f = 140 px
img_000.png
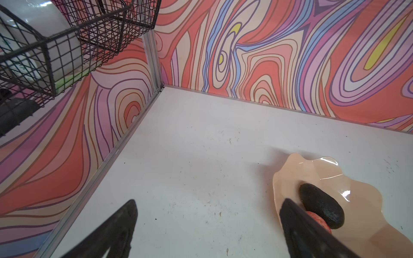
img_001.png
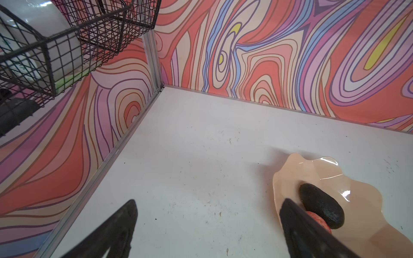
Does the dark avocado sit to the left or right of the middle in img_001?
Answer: right
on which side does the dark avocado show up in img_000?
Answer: right
